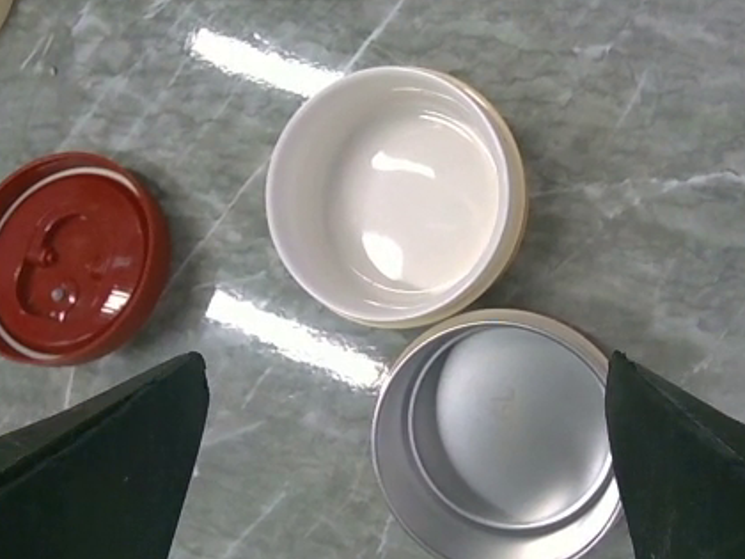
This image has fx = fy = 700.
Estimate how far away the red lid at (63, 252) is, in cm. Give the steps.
Real span ≈ 11.5 cm
Edge pixels: (63, 155), (63, 364)
Apparent span = 364 - 155 = 209 px
Depth = focal length · real span / apparent span = 700 · 11.5 / 209 = 38.5 cm
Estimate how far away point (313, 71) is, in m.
0.365
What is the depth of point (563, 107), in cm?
33.5
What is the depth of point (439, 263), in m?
0.336
